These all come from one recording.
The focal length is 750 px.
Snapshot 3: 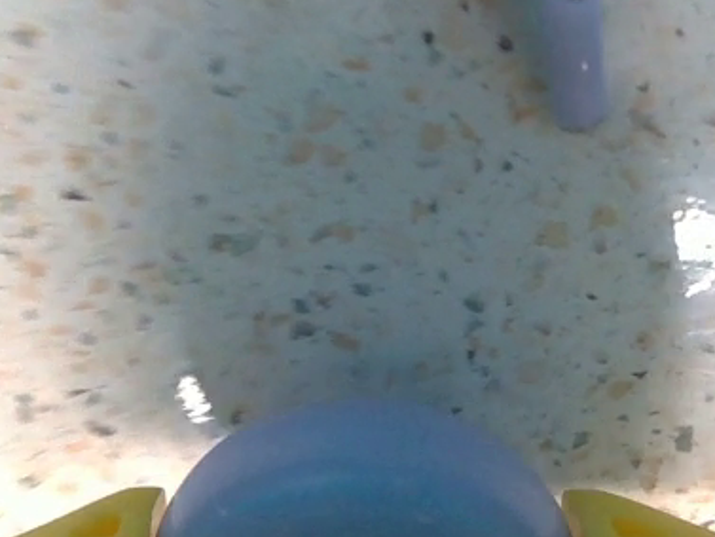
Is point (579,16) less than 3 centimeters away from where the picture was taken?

no

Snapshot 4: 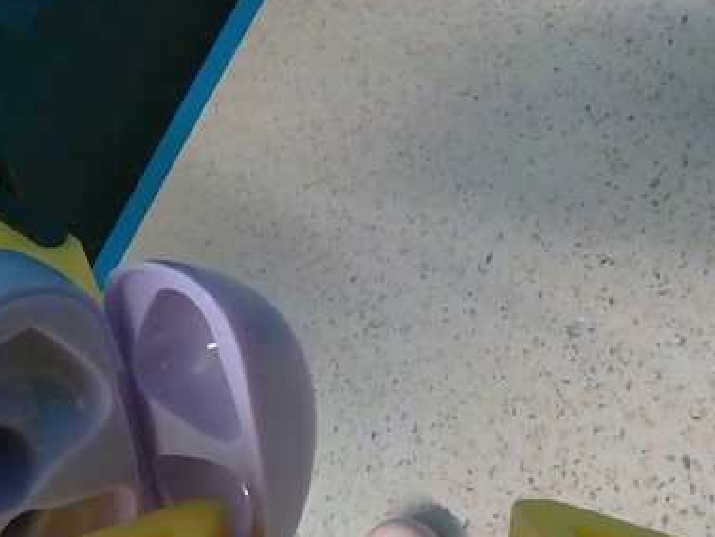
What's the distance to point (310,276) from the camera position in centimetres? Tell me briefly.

That's 46.2 centimeters.

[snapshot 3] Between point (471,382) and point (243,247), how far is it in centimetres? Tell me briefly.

That's roughly 3.5 centimeters.

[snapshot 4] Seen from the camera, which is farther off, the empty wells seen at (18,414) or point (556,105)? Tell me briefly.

point (556,105)

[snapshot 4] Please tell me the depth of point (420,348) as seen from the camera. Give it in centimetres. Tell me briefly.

About 37.4 centimeters from the camera.

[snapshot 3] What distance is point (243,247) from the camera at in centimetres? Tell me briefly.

Depth: 9.5 centimeters.

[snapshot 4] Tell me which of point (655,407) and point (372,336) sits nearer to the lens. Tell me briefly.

It looks like point (655,407) is nearer.

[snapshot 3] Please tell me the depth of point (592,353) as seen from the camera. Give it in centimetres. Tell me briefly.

The camera is 9.4 centimeters from point (592,353).

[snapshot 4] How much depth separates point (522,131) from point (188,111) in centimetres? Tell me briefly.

About 33.6 centimeters further away.

